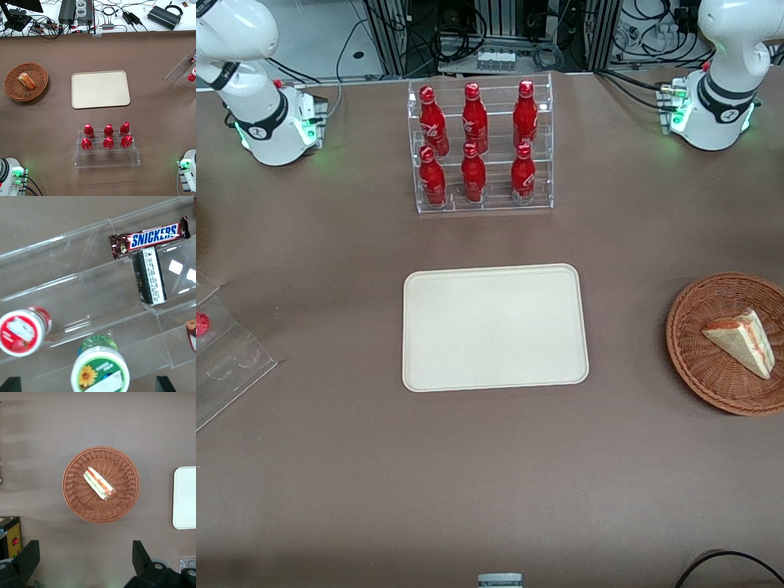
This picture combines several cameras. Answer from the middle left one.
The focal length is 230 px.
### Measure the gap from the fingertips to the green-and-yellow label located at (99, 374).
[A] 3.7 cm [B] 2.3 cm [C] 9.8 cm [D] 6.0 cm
D

